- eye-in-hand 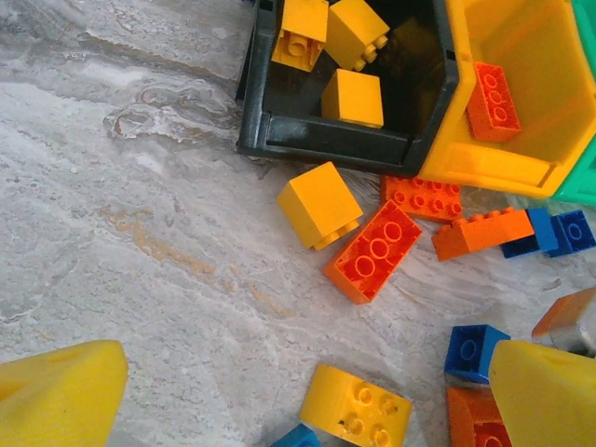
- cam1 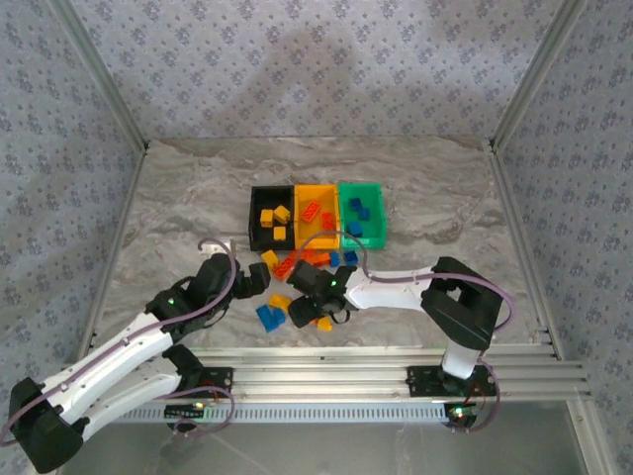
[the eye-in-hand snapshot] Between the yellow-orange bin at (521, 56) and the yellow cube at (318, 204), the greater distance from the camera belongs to the yellow-orange bin.
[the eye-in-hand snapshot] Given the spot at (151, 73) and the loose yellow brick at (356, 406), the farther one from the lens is the spot at (151, 73).
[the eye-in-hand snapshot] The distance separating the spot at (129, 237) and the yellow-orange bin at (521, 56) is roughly 13.2 in.
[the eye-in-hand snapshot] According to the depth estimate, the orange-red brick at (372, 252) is 8.9 in from the camera.
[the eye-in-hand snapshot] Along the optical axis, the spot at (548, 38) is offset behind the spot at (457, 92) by 2.7 in.
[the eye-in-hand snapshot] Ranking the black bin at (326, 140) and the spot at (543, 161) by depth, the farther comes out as the spot at (543, 161).
